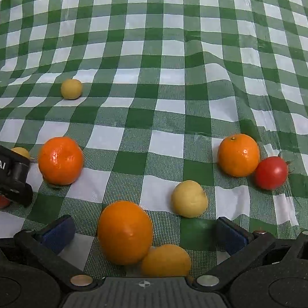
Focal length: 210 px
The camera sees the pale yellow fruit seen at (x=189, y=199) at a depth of one hundred forty-six millimetres.
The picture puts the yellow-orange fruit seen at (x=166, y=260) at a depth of one hundred eleven millimetres.
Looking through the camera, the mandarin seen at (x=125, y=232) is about one hundred thirteen millimetres away.
